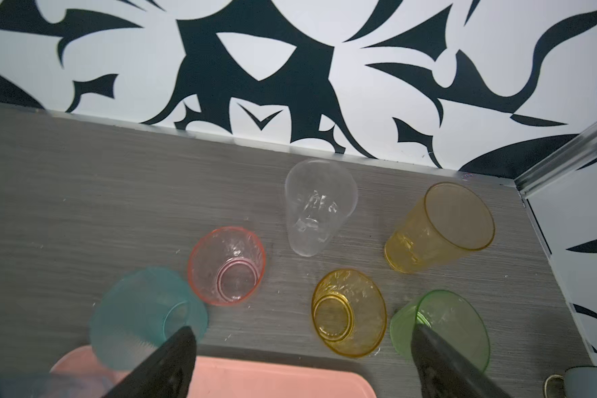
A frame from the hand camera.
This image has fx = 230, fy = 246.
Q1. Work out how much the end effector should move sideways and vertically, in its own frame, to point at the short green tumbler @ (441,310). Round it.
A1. Right by 17 cm, down by 14 cm.

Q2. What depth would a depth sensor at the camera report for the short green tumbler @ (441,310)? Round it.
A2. 27 cm.

